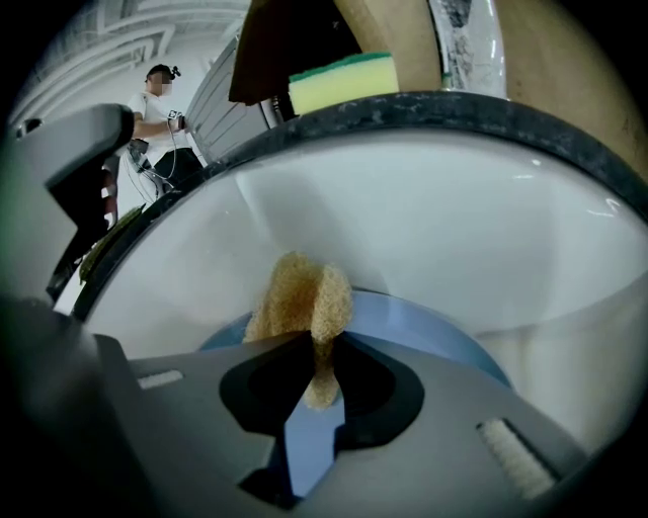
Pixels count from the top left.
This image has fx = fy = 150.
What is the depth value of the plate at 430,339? 9.9 cm
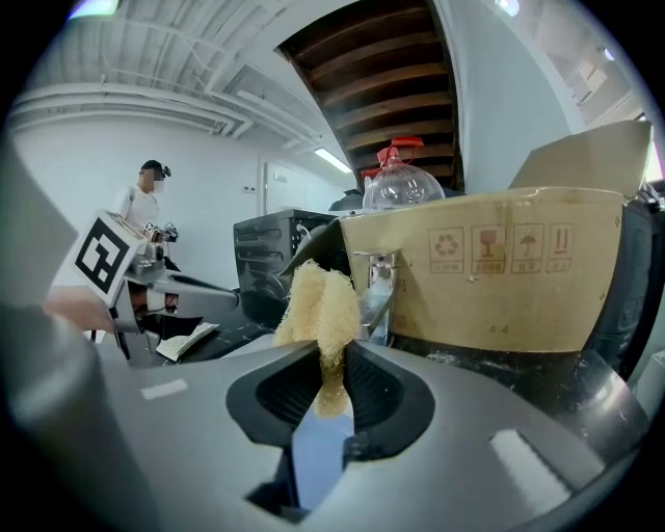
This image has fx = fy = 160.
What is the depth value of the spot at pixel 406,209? 21.5 cm
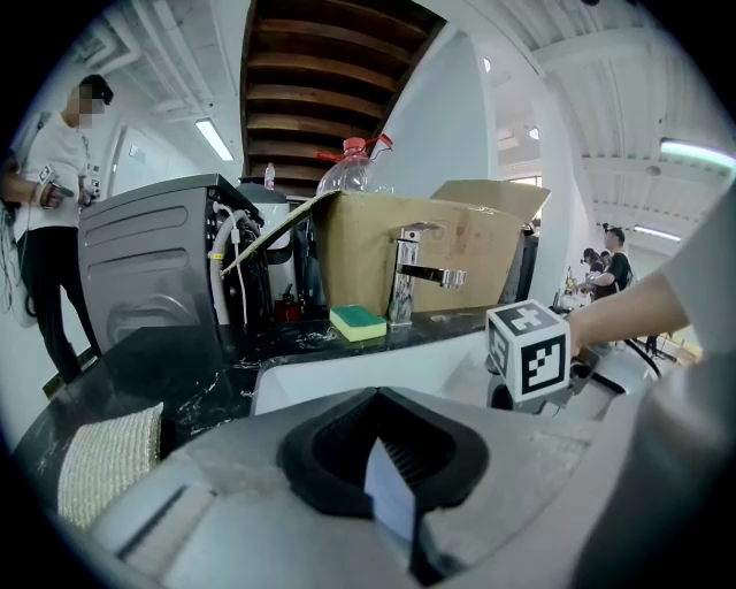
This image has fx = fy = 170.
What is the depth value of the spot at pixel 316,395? 21.9 cm
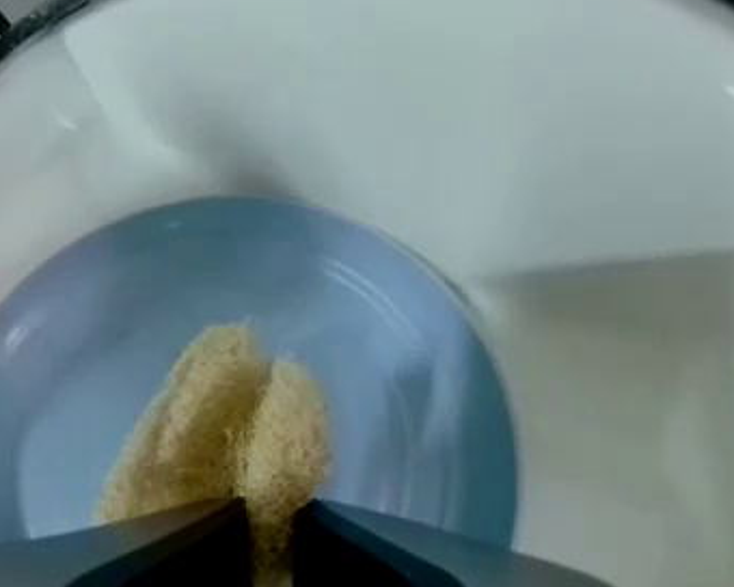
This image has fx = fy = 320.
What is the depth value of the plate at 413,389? 14.1 cm
